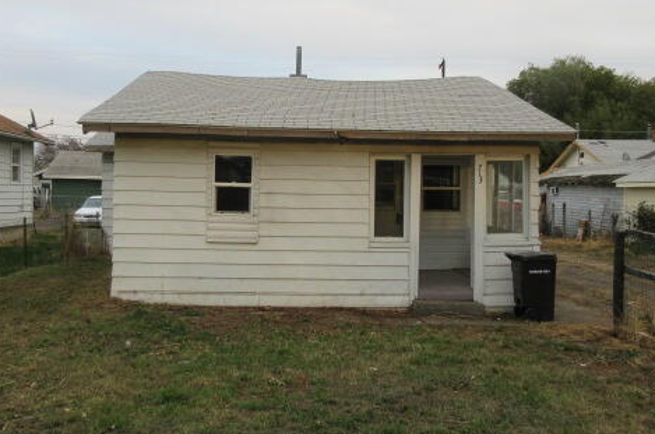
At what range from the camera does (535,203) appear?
29.0ft

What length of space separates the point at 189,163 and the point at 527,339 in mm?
5458

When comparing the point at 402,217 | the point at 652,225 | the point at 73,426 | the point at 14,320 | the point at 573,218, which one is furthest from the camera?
the point at 573,218

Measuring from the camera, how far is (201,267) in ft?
28.5

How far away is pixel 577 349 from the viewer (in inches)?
270

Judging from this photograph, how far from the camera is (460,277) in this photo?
10.2 m

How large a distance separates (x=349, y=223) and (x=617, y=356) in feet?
13.2

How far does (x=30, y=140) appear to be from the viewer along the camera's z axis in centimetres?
1885

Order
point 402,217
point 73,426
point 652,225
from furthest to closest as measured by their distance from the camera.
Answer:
point 652,225
point 402,217
point 73,426

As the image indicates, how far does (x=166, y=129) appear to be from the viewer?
821 cm

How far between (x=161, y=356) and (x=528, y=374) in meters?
3.92

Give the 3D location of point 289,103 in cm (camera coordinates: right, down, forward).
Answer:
(-68, -204, 991)

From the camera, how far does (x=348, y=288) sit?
879 cm

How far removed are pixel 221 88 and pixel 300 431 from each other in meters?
8.11

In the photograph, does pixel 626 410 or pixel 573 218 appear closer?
pixel 626 410

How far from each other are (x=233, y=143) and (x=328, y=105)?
82.7 inches

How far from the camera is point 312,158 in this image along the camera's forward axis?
345 inches

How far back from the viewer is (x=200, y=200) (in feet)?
28.3

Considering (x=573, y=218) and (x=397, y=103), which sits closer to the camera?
(x=397, y=103)

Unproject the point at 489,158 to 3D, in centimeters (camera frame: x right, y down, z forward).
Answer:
(257, -94, 886)

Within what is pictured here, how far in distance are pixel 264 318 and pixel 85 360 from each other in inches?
105

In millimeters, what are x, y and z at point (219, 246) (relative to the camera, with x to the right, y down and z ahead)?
(-1686, 453, 8697)

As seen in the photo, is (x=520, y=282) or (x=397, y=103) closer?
(x=520, y=282)
